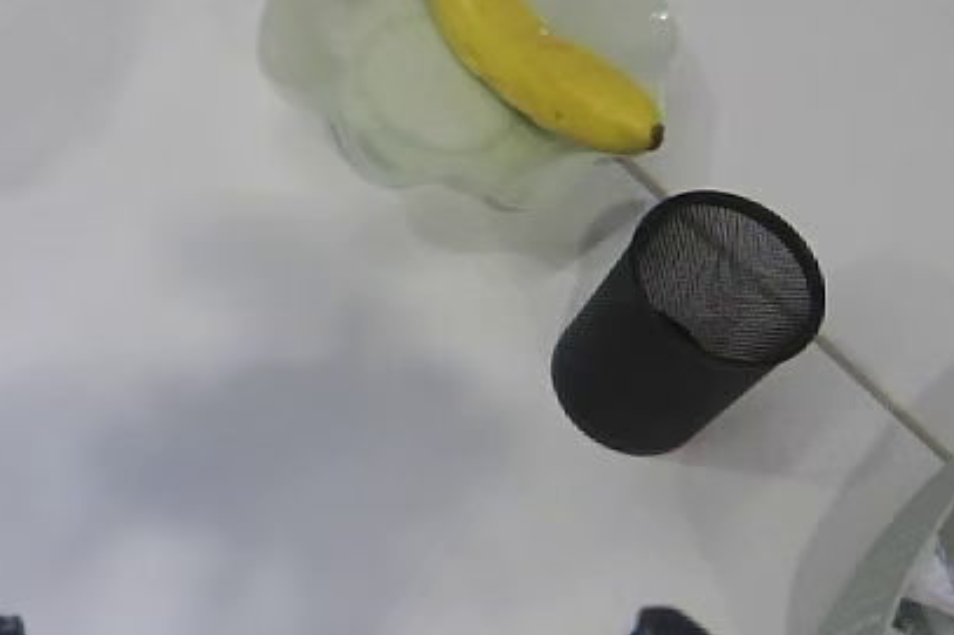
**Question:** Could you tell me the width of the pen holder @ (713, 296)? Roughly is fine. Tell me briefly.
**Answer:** Looks like 77 millimeters.

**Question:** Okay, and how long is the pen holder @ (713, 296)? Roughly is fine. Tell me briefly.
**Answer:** I make the pen holder @ (713, 296) about 126 millimeters.

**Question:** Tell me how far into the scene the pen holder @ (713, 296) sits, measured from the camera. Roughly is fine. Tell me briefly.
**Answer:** Around 540 millimeters.

